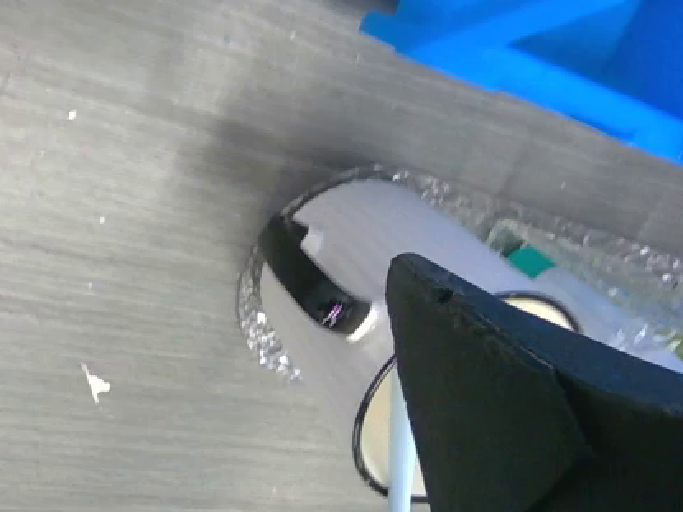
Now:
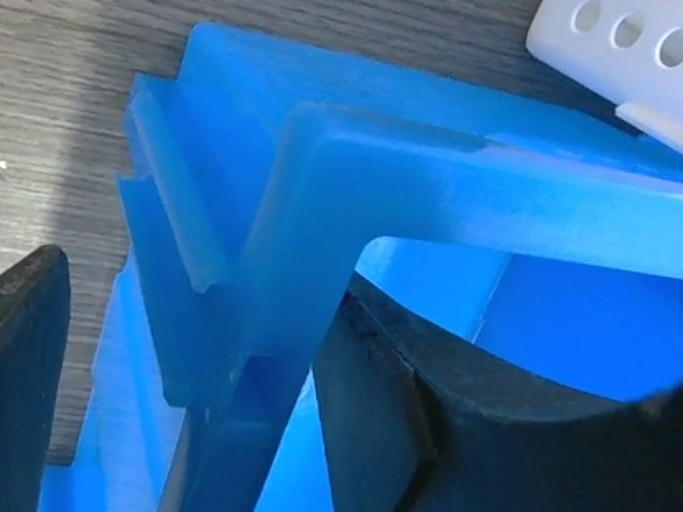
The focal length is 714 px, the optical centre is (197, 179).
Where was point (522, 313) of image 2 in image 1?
out of view
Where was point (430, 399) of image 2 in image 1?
on the gripper
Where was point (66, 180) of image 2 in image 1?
out of view
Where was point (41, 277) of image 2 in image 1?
on the gripper
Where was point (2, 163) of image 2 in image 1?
out of view
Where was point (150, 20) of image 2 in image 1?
out of view
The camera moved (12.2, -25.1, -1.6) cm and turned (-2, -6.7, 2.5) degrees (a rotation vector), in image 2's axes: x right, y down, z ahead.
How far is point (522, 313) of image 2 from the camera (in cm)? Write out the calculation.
Same point in image 1: out of view, so can't triangulate
Estimated depth ≈ 23.6 cm
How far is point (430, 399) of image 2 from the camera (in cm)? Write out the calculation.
Same point in image 1: it moves with the camera, so can't triangulate
Estimated depth ≈ 7.4 cm
